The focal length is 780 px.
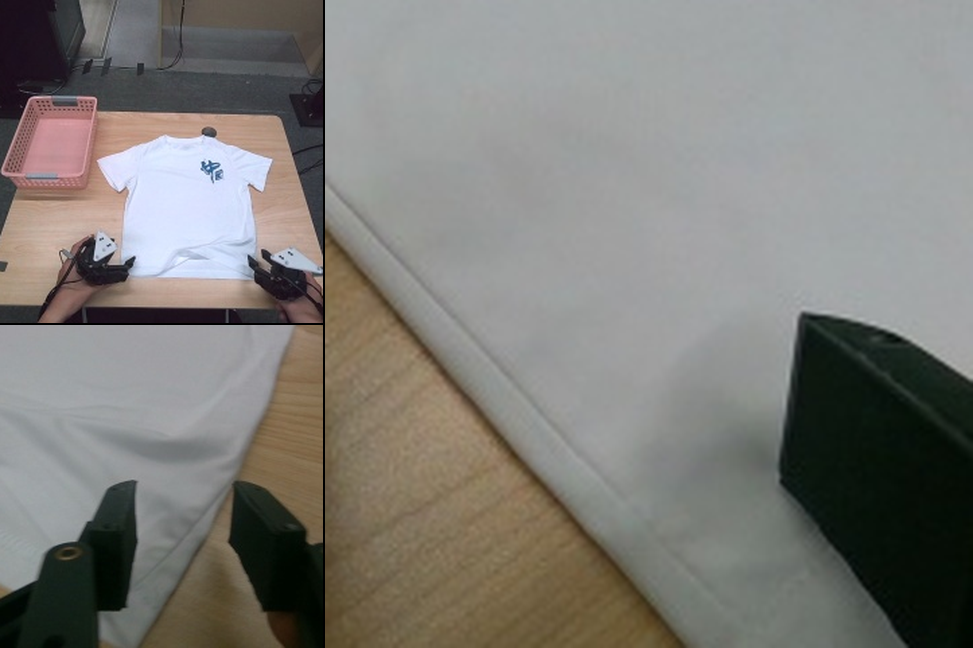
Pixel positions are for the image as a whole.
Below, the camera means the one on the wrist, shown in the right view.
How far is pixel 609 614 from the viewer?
0.330 feet

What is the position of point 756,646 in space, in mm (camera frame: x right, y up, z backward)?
(13, -40, -102)

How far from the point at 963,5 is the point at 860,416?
120 millimetres

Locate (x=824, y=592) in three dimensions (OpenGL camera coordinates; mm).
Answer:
(22, -35, -108)

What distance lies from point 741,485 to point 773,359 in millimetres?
21

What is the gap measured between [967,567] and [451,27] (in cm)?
12.2

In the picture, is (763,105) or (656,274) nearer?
(656,274)

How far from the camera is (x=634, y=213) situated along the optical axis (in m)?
0.13

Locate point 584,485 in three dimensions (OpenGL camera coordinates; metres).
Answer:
(-0.009, -0.022, -0.107)

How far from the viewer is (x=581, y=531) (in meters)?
0.10

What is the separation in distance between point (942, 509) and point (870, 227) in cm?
7.2

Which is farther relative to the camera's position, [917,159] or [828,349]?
[917,159]

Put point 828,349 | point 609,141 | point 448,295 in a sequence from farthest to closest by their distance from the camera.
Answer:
point 609,141 → point 448,295 → point 828,349

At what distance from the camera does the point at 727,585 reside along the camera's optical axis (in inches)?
4.14

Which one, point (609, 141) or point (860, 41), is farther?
point (860, 41)

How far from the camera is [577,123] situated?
0.14 metres

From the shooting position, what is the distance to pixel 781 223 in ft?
0.45

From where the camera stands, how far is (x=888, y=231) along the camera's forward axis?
14.0 centimetres

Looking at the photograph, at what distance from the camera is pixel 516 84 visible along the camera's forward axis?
0.14 m

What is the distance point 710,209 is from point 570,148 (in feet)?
0.09

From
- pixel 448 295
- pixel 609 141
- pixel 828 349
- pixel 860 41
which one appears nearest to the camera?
pixel 828 349

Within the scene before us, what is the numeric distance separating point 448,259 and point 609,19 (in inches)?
2.48

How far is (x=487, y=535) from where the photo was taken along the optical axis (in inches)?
3.99
